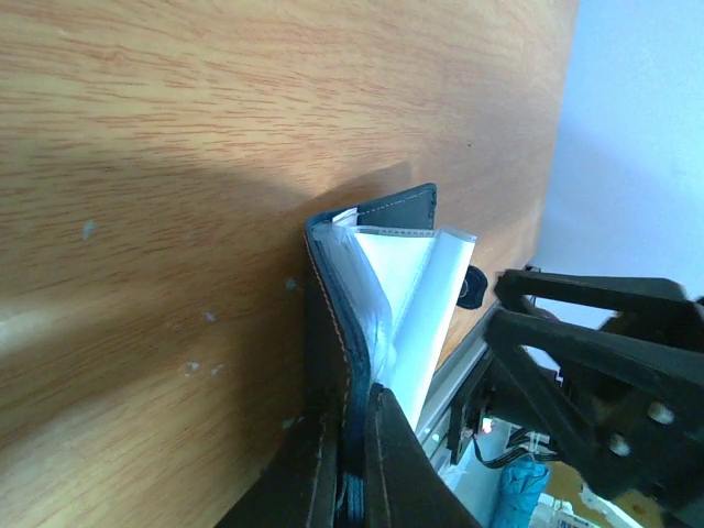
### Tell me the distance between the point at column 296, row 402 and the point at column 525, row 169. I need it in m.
approx. 0.379 meters

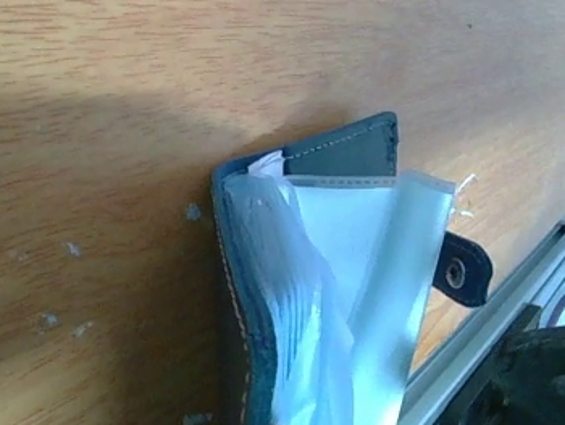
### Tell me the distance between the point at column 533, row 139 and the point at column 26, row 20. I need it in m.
approx. 0.376 meters

